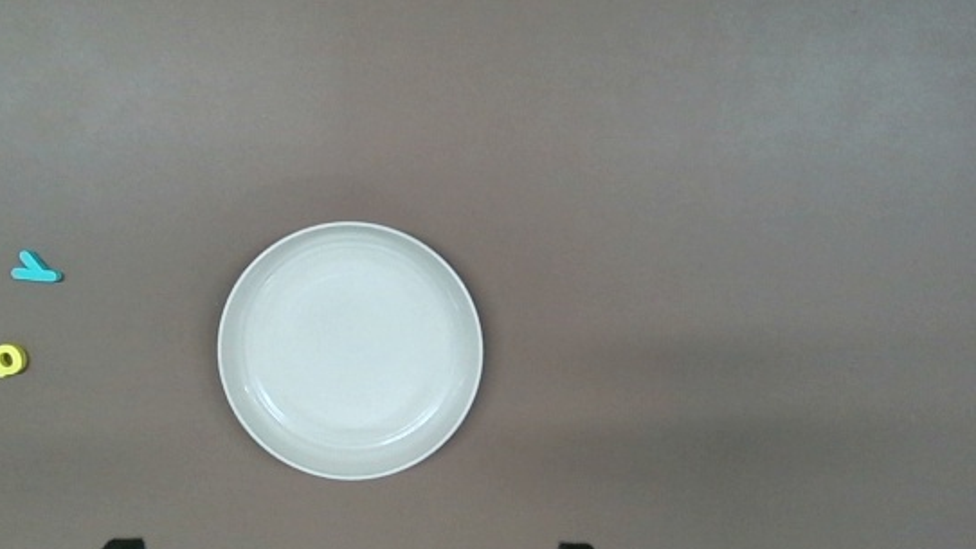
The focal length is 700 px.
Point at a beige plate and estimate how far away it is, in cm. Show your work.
Pixel: (350, 350)
Endpoints: (218, 351), (483, 351)
Span in pixels = 483 - 218 = 265 px
Actual span ~ 19.9 cm
Depth = focal length * actual span / span in pixels = 700 * 19.9 / 265 = 52.6 cm
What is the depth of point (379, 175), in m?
0.525
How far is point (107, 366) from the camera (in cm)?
55.1
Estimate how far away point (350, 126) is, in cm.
51.9
